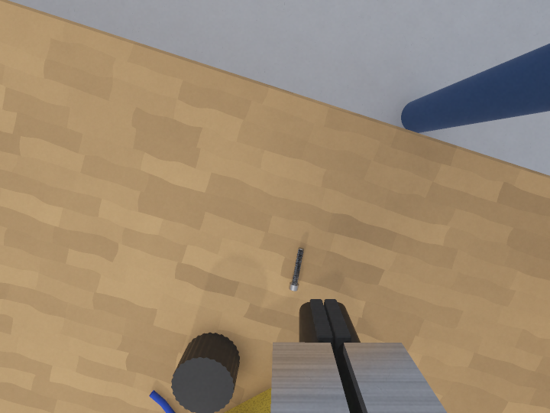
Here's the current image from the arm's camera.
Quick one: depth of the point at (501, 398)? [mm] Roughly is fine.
223

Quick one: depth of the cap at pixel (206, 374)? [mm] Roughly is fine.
195

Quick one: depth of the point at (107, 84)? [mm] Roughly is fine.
197

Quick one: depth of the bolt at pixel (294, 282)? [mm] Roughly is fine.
209

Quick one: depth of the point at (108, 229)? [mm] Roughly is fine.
211

